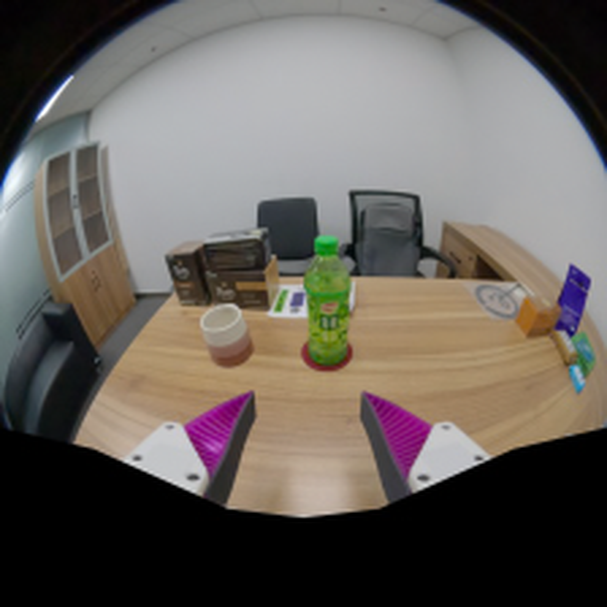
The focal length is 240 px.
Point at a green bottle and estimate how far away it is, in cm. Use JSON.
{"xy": [326, 280], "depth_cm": 30.4}
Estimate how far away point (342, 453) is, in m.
0.25
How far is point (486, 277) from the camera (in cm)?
89.0
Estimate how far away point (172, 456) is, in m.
0.07
